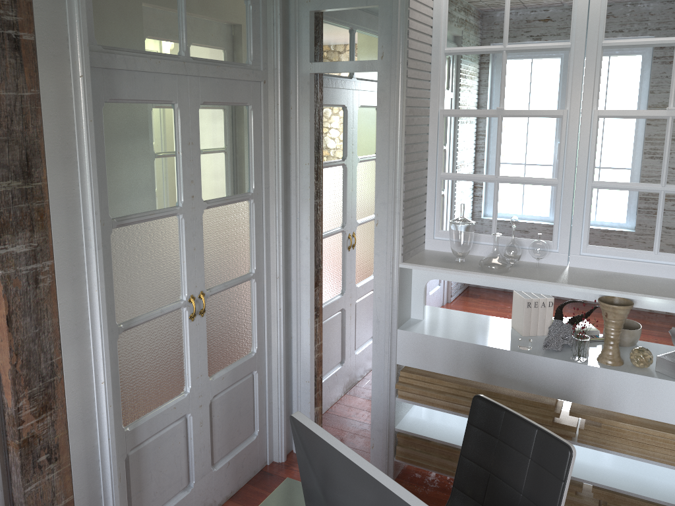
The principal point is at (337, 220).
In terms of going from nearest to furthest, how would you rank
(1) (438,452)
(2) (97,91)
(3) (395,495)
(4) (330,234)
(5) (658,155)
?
(3) (395,495) → (2) (97,91) → (5) (658,155) → (1) (438,452) → (4) (330,234)

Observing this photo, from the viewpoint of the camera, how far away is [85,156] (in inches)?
76.9

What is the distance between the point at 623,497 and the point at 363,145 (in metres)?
2.51

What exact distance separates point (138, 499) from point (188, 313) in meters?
0.78

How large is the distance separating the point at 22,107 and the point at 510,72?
214 cm

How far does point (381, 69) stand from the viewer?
2.78 m

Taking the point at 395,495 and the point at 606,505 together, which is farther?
the point at 606,505

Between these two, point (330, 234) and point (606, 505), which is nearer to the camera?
point (606, 505)

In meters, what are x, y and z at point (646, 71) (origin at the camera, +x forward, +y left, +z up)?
(2.58, -1.37, 0.66)

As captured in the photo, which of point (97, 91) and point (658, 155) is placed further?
point (658, 155)

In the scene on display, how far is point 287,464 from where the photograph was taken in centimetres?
327

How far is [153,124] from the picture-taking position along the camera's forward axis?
2305 mm

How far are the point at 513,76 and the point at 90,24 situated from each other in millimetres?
1904

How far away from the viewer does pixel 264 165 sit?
295 cm

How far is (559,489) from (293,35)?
2.30m

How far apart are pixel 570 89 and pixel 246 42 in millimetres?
1542

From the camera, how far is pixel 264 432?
10.5 ft

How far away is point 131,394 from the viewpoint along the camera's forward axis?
2333 millimetres

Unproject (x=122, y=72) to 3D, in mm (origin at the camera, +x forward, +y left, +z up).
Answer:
(2128, 785, 541)

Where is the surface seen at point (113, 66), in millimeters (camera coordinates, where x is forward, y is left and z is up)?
(2078, 799, 547)

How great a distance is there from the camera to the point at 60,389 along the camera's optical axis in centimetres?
197

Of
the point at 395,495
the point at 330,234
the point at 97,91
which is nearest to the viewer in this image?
the point at 395,495

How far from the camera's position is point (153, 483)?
8.16 ft
